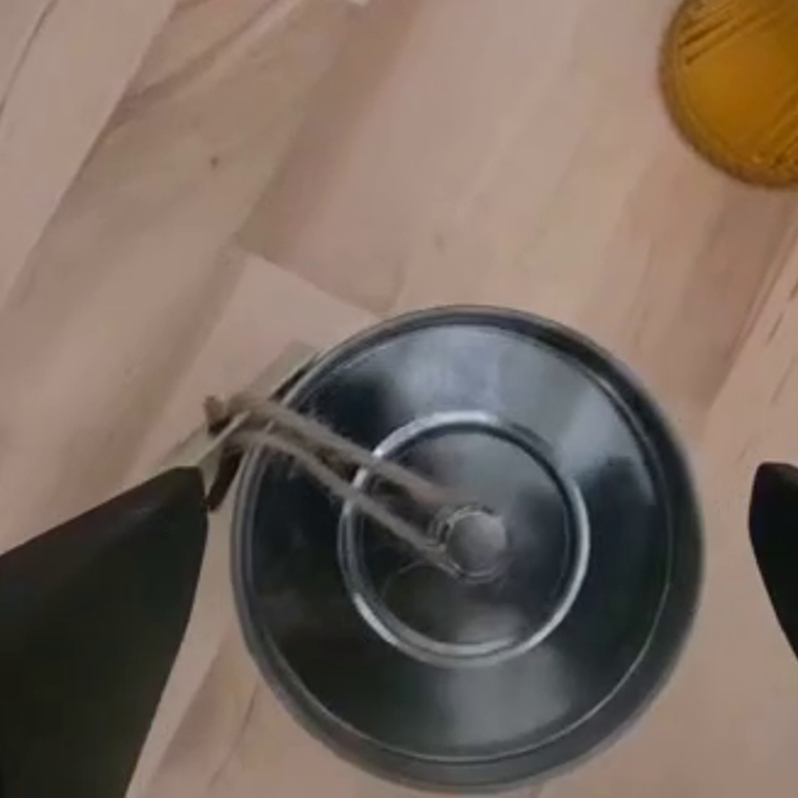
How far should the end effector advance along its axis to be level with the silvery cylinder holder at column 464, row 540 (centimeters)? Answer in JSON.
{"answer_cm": 1.2}
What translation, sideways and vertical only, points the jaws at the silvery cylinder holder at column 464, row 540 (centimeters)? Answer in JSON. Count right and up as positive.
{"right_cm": -0.2, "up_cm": -1.5}
